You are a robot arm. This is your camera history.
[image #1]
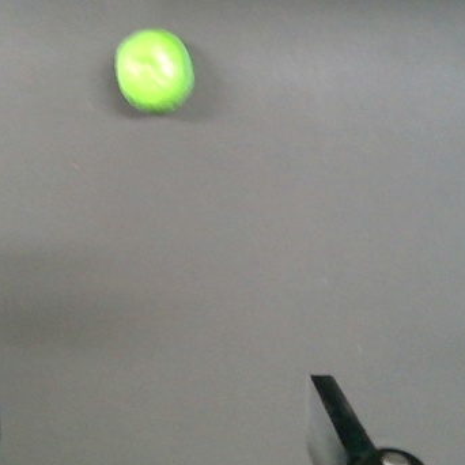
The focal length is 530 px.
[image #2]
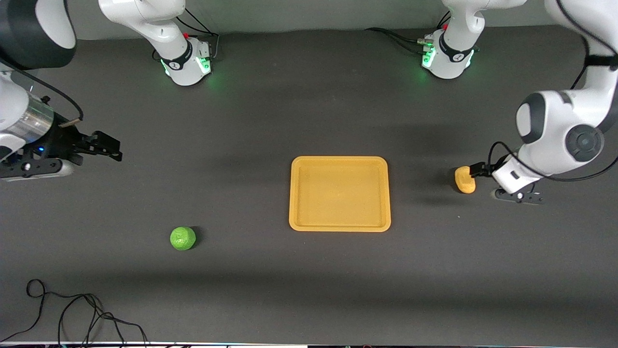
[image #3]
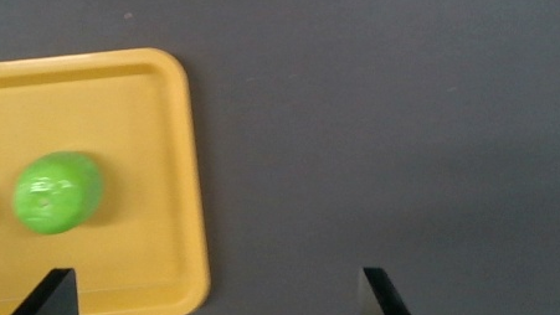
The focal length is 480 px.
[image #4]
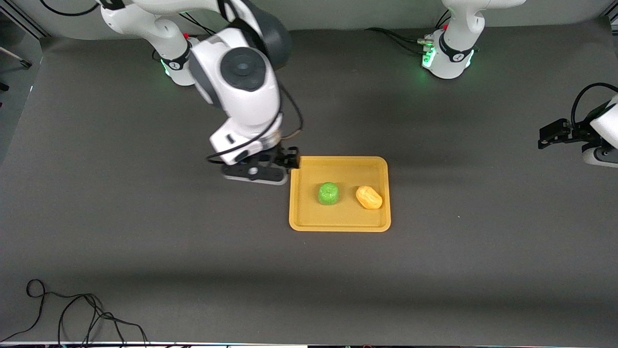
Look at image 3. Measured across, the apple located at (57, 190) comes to eight centimetres.
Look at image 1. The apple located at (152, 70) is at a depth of forty-six centimetres.
